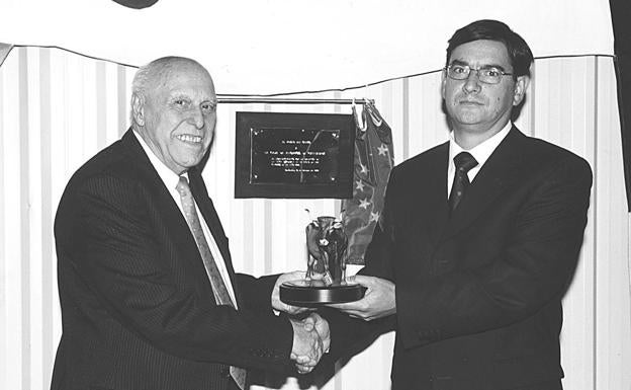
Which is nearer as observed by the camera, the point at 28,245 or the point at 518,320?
the point at 518,320

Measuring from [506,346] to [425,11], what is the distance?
1.44 meters

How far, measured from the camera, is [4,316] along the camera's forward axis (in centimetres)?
356

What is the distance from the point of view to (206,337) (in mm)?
2869

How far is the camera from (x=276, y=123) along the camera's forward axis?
374 cm

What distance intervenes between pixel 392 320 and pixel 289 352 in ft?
2.74

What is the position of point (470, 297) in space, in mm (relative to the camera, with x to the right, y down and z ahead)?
(462, 304, 2941)

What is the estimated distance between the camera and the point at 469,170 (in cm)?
310

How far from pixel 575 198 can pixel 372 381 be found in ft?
4.02

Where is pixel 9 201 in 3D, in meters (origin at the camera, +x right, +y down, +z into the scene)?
(-1.10, 0.02, 3.55)

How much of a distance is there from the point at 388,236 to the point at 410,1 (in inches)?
38.4

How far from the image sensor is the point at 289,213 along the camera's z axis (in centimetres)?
379

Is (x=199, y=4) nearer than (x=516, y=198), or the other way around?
(x=516, y=198)

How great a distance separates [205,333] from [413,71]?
1449 millimetres

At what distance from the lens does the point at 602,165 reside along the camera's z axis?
382cm

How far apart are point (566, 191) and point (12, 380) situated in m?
2.06

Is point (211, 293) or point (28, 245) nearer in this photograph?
point (211, 293)

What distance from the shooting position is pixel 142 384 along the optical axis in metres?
2.78

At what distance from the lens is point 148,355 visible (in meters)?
2.82

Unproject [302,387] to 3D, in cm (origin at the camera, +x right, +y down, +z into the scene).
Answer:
(-5, 74, 381)

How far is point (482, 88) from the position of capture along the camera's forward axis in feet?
10.1
